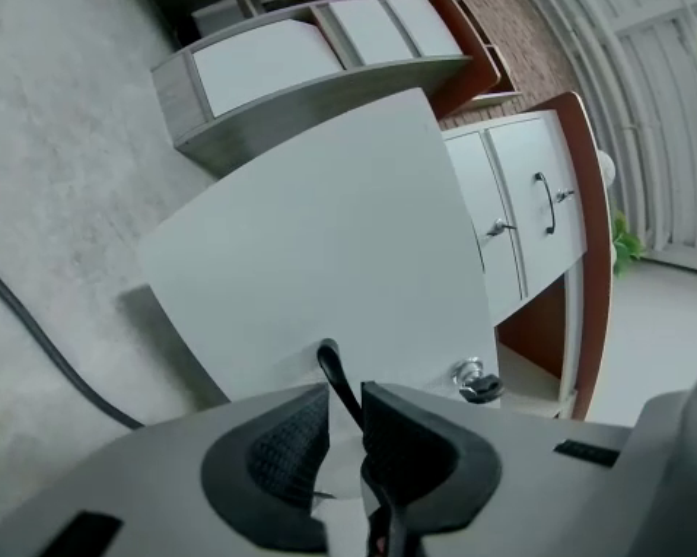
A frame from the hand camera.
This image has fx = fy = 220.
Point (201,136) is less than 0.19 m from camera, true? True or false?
false
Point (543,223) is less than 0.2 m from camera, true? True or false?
false
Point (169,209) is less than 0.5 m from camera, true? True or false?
true
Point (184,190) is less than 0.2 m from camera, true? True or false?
false
